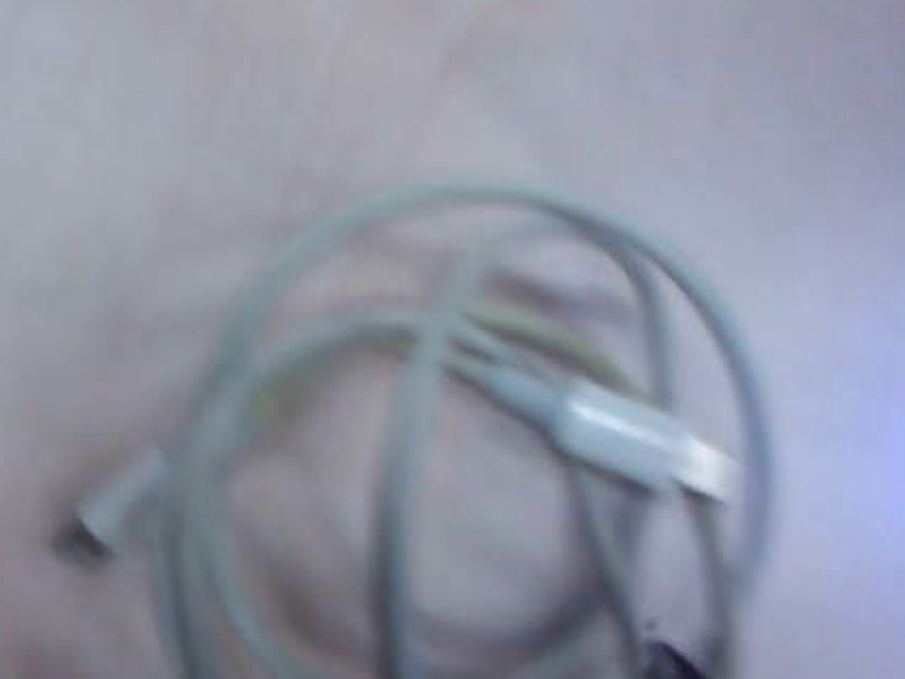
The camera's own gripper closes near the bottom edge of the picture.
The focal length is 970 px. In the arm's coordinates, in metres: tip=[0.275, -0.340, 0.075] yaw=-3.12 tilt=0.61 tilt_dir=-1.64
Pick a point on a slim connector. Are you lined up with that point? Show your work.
Slim connector: pixel (101, 523)
Spot straight below the gripper: (279, 575)
Offset right in the picture ≈ -0.026 m
Offset up in the picture ≈ 0.008 m
Picture right, in the arm's axes = (cos(yaw), sin(yaw)) = (cos(-3.12), sin(-3.12)) = (-1.000, -0.022)
Picture up, in the arm's axes = (-sin(yaw), cos(yaw)) = (0.022, -1.000)
Move = offset right × picture right + offset up × picture up = -0.026 × (-1.000, -0.022) + 0.008 × (0.022, -1.000) = (0.026, -0.007) m
Target = tip + move = (0.275, -0.340) + (0.026, -0.007) = (0.301, -0.347) m
Distance to move = √(0.026² + (-0.007)²) = 0.027 m
Lined up (within 0.02 m)? 0.027 ≥ 0.02, so no
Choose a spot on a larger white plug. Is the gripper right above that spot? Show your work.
Larger white plug: pixel (636, 440)
Spot straight below the gripper: (279, 575)
Offset right in the picture ≈ 0.053 m
Offset up in the picture ≈ 0.020 m
Picture right, in the arm's axes = (cos(yaw), sin(yaw)) = (cos(-3.12), sin(-3.12)) = (-1.000, -0.022)
Picture up, in the arm's axes = (-sin(yaw), cos(yaw)) = (0.022, -1.000)
Move = offset right × picture right + offset up × picture up = 0.053 × (-1.000, -0.022) + 0.020 × (0.022, -1.000) = (-0.053, -0.021) m
Target = tip + move = (0.275, -0.340) + (-0.053, -0.021) = (0.222, -0.361) m
Distance to move = √((-0.053)² + (-0.021)²) = 0.057 m
Lined up (within 0.02 m)? 0.057 ≥ 0.02, so no
